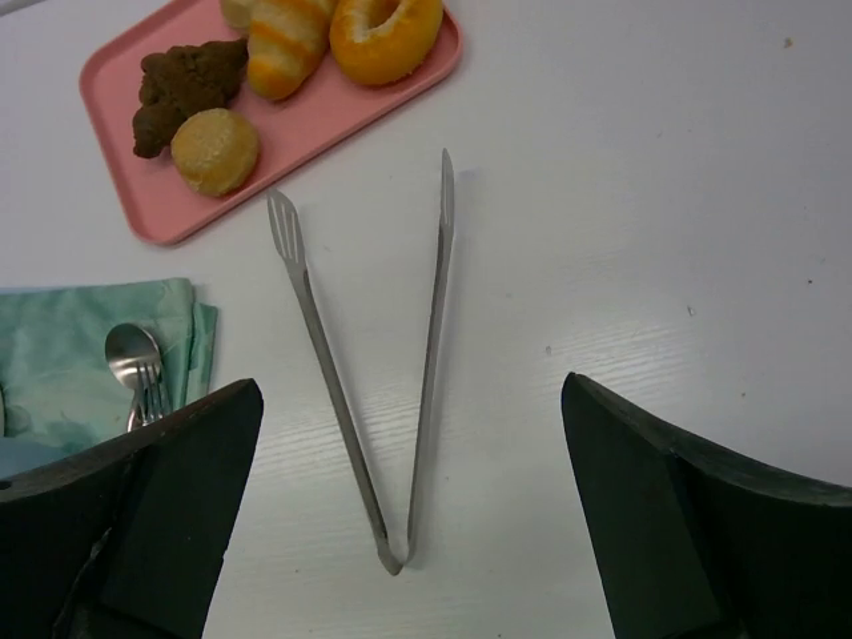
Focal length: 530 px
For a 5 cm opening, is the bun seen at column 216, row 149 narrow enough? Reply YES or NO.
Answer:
NO
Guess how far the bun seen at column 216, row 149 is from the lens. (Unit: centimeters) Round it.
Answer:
approximately 39 cm
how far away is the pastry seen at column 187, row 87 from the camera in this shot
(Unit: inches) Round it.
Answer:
approximately 16 in
